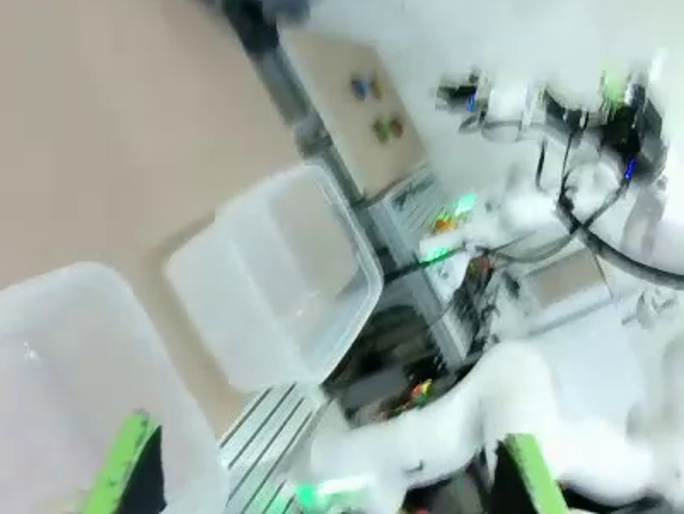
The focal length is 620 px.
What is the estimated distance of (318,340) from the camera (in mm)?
797

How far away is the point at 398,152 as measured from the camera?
233.9 cm

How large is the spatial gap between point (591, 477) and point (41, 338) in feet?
2.411

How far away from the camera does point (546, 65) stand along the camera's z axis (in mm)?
2599

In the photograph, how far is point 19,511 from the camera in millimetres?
375

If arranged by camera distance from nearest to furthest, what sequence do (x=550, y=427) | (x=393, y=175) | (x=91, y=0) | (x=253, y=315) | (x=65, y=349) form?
(x=65, y=349) → (x=253, y=315) → (x=91, y=0) → (x=550, y=427) → (x=393, y=175)

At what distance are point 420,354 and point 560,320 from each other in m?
0.517

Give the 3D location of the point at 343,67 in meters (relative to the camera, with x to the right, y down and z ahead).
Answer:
(0.012, -0.687, 2.179)

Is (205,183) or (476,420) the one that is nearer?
(205,183)

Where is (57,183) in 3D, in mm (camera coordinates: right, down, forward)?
(-268, -72, 540)

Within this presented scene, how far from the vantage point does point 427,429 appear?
91.8 centimetres

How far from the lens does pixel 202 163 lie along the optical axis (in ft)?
2.549

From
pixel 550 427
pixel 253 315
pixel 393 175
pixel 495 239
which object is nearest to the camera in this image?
pixel 253 315

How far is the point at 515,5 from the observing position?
8.269 feet

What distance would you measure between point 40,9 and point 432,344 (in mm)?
1717

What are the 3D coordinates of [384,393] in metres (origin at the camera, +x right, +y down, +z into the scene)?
(0.154, 0.482, 2.155)

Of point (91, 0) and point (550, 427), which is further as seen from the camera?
point (550, 427)

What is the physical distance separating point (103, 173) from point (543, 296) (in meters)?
1.648

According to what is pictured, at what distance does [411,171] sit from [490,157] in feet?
2.046

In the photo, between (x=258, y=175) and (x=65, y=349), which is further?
(x=258, y=175)

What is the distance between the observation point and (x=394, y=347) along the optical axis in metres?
2.252

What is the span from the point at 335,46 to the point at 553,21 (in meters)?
1.045

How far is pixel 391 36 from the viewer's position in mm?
2703
